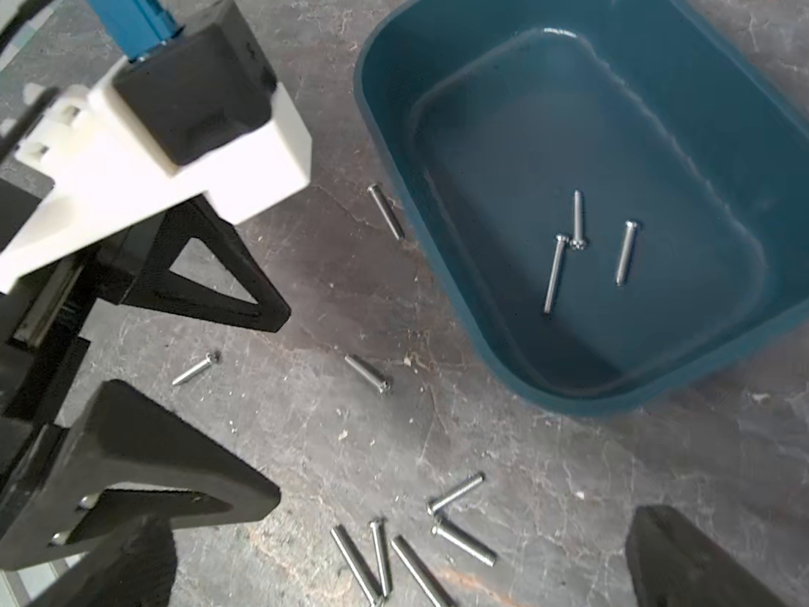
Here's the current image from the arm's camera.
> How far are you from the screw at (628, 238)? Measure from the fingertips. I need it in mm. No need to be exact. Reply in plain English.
Straight-line range from the fingertips to the screw at (628, 238): 229 millimeters.
